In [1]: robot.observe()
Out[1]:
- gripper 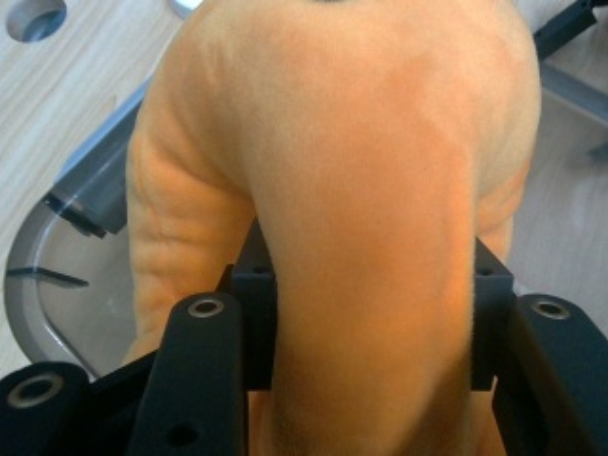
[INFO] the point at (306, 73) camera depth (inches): 2.9
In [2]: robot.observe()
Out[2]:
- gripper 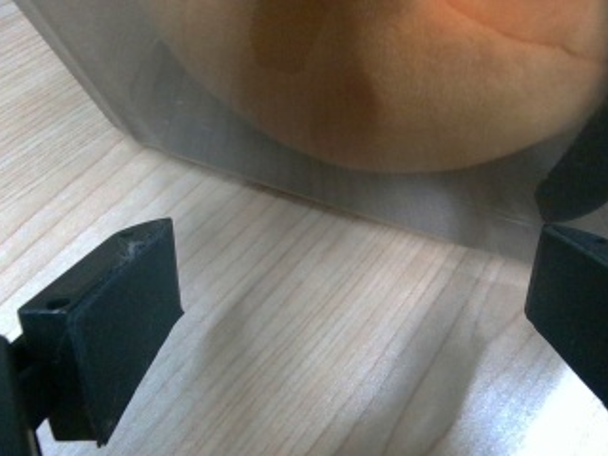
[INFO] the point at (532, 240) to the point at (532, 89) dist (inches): 1.5
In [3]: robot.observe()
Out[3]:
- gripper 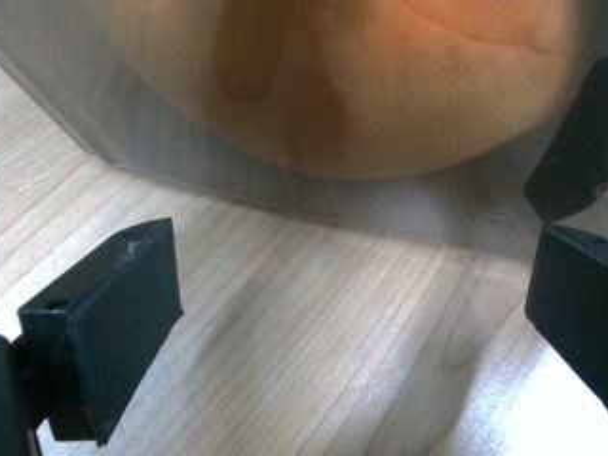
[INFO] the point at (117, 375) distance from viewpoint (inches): 2.9
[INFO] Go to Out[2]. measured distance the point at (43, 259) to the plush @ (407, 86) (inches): 4.4
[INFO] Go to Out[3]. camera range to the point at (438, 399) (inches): 4.2
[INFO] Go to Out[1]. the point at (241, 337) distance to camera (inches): 2.7
